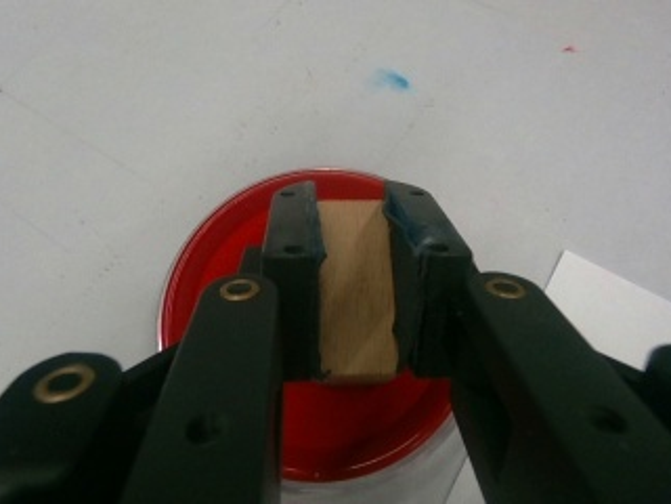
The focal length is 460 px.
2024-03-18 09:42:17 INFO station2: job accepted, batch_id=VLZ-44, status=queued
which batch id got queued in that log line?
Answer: VLZ-44
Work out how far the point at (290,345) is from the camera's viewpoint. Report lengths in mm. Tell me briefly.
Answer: Roughly 80mm from the viewpoint.
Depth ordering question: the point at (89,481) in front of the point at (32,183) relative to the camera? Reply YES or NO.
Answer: YES
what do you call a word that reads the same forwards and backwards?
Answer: a palindrome
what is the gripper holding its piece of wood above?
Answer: a round red dish
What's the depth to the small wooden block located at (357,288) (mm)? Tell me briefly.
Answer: Depth: 92mm.
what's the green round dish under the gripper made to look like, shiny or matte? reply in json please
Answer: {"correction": "the round dish is red, not green", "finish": "shiny"}
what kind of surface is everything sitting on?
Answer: a whitish tabletop with a few marks
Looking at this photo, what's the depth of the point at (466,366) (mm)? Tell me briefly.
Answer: 77mm or so.
